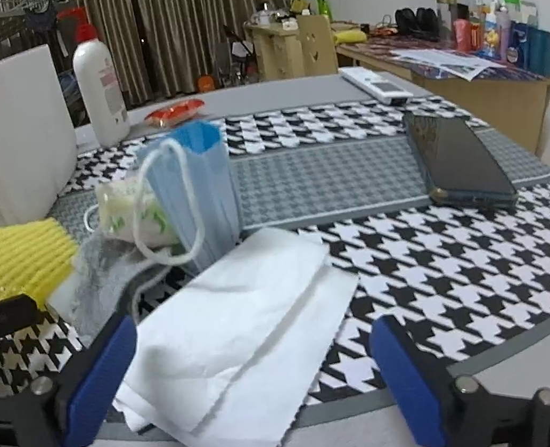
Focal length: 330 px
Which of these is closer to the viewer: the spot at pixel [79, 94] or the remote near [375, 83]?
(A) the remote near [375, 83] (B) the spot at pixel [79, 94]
A

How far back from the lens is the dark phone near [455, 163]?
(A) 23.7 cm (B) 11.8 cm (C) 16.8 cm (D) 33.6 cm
A

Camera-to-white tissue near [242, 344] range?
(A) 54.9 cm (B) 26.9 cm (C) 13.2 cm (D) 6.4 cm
C

